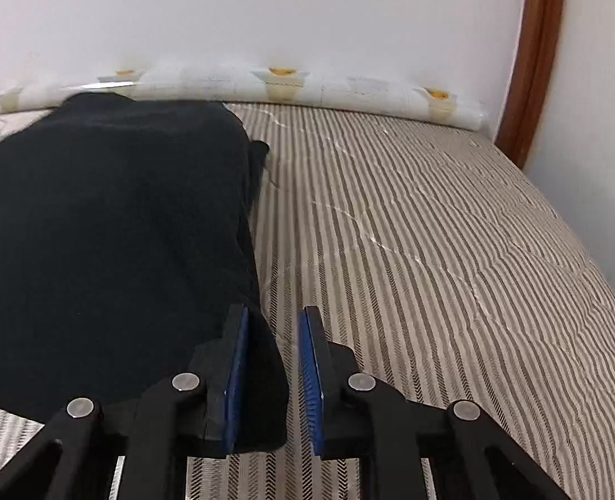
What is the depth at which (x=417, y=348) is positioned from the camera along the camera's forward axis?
18.8 cm

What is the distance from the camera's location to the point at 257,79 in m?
0.460

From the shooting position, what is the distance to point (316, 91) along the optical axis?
1.558 feet

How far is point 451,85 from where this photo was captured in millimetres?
528

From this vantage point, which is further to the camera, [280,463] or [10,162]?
[10,162]

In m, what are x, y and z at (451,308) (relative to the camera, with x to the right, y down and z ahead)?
(0.096, 0.039, 0.215)

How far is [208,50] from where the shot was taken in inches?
17.98

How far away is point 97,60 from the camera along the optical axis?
43.3 cm

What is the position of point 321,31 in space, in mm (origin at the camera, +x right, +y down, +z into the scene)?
(29, -335, 460)

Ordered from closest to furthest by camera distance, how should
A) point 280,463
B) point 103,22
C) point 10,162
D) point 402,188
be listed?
point 280,463
point 10,162
point 402,188
point 103,22

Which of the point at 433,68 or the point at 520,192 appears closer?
the point at 520,192

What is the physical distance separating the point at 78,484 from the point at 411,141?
485mm

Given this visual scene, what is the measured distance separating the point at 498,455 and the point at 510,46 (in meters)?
0.687

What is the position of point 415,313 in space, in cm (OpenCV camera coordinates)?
(6.8, 4.0, 20.8)

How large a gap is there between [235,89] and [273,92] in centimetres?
5.7

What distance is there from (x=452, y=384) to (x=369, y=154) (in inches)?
11.11

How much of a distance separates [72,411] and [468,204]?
1.171 ft

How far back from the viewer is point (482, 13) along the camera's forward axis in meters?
0.446

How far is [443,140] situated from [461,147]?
2.9 centimetres

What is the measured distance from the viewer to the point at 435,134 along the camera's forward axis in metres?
0.489

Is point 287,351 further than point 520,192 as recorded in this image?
No

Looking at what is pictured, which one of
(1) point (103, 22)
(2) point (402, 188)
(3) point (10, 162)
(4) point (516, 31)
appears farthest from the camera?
(4) point (516, 31)

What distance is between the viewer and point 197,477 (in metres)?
0.118
